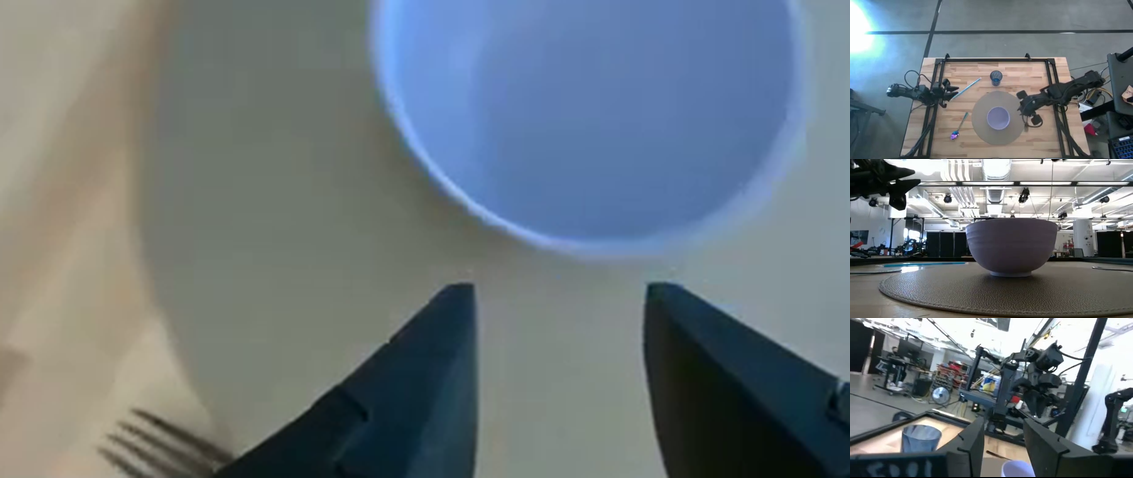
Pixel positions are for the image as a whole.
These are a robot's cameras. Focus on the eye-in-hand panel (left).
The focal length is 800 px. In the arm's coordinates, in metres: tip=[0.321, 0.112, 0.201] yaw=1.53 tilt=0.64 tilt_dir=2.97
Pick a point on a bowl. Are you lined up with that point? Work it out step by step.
Bowl: pixel (586, 35)
Going straight down, the gripper lands at: (478, 379)
Offset right in the picture ~ 0.043 m
Offset up in the picture ~ 0.139 m
Picture right, in the arm's axes = (cos(yaw), sin(yaw)) = (cos(1.53), sin(1.53)) = (0.041, 0.999)
Picture up, in the arm's axes = (-sin(yaw), cos(yaw)) = (-0.999, 0.041)
Move = offset right * picture right + offset up * picture up = 0.043 * (0.041, 0.999) + 0.139 * (-0.999, 0.041) = (-0.137, 0.049) m
New position = tip + move = (0.321, 0.112) + (-0.137, 0.049) = (0.184, 0.161) m
Length of the move = sqrt((-0.137)**2 + 0.049**2) = 0.145 m
Lined up (within 0.02 m)? 0.145 >= 0.02, so no
